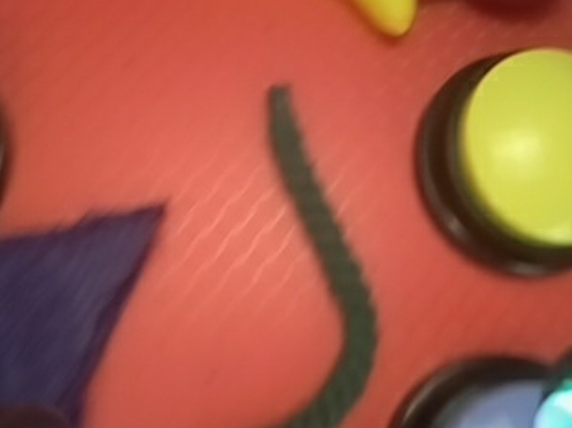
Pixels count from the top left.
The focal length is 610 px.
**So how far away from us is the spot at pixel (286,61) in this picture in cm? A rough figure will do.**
I'd estimate 24 cm.

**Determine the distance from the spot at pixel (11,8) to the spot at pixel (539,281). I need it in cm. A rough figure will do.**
Looks like 23 cm.

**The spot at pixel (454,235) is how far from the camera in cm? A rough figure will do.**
It's about 22 cm away.

